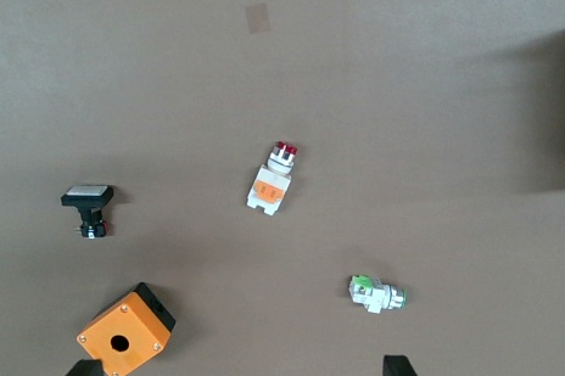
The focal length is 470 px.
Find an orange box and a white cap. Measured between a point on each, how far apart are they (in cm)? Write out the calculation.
Orange box: at (126, 332), depth ≈ 52.5 cm
White cap: at (88, 205), depth ≈ 52.0 cm
Offset in the image plane ≈ 14.8 cm
Depth offset = 52.5 - 52.0 = 0.5 cm
Straight-line distance = √(offset in the image plane² + depth offset²) = √(14.8² + 0.5²) = 14.8 cm
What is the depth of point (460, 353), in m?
0.60
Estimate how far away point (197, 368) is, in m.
0.62
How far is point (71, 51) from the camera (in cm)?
53.1
